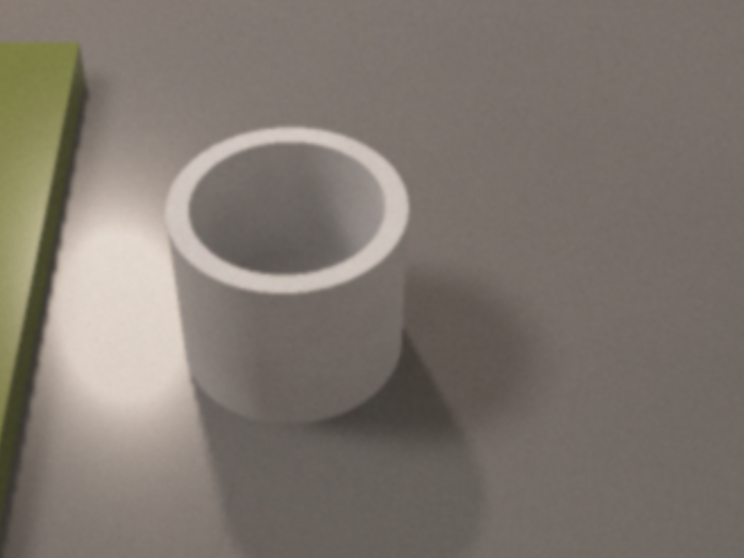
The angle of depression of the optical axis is 46°.
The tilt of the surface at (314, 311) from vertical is 0°.
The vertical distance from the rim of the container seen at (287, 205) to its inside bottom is 1.2 in.
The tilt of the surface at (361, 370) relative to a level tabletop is 89°.
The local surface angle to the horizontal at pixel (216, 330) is 89°.
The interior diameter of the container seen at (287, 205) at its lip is 1.5 in.
